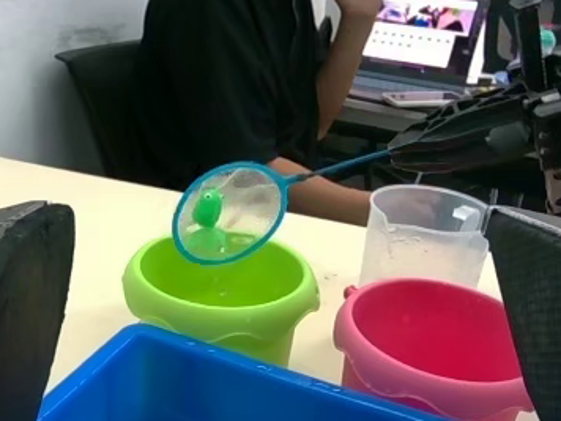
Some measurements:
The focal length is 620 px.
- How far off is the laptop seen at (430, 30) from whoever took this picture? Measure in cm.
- 124.9 centimetres
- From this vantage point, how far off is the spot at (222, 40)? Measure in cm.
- 85.5 centimetres
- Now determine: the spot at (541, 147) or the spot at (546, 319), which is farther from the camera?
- the spot at (541, 147)
